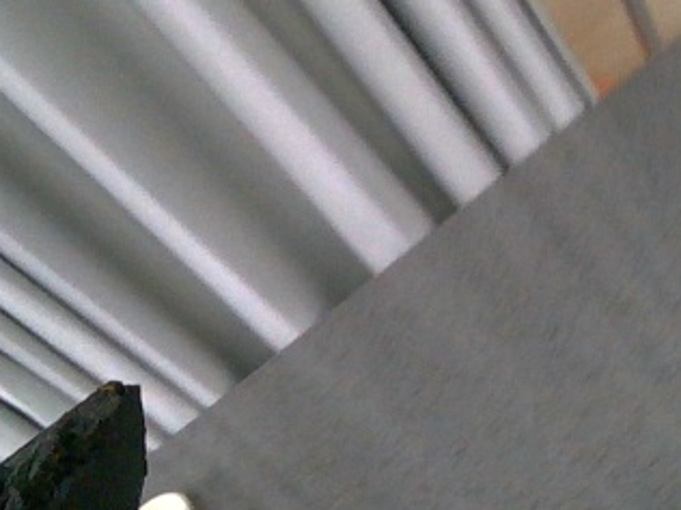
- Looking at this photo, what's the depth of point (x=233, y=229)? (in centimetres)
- 57.2 cm, roughly.
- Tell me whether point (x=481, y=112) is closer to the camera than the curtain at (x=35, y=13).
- No
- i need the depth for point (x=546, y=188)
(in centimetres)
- About 54.9 cm from the camera.
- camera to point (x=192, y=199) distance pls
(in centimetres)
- Approximately 55.6 cm.
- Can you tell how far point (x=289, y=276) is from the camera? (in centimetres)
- Its depth is about 59.9 cm.
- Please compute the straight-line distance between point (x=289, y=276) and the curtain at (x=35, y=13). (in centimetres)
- Around 23.1 cm.
